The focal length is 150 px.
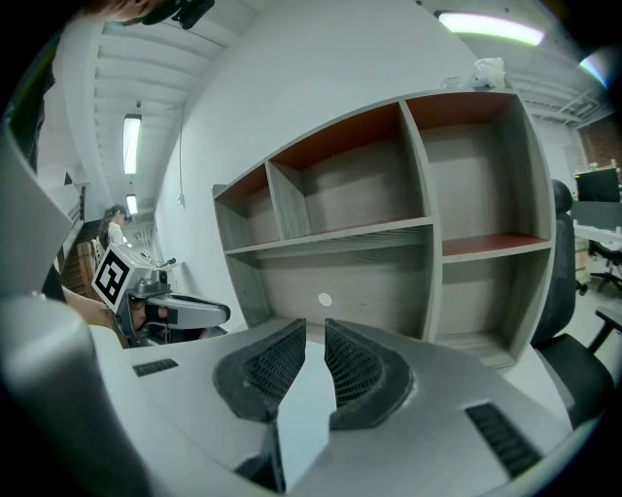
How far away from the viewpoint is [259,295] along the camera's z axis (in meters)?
0.617

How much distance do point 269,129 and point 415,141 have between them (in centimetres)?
51.7

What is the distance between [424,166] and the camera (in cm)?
17.9

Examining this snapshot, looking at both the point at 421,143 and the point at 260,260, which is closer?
the point at 421,143

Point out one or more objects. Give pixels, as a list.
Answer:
- board (302, 413)

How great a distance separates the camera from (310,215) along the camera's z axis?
0.445 meters

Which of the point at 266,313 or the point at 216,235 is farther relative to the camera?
the point at 216,235

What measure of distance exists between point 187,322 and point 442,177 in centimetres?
52.0

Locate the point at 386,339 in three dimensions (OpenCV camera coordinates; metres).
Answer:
(0.047, 0.058, 0.078)

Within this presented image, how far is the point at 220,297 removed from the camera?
3.240 feet

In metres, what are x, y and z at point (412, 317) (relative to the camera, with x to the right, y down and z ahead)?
(0.285, 0.200, 0.346)

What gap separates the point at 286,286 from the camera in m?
0.568

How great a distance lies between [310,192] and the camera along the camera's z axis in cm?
43.0

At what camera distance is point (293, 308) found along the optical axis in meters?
0.574

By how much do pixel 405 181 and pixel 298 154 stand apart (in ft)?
0.873

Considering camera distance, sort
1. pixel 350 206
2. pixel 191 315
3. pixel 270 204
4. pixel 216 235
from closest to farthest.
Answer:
pixel 191 315 → pixel 350 206 → pixel 270 204 → pixel 216 235

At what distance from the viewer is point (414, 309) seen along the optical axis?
1.118 feet

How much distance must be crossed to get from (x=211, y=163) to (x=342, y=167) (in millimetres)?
824
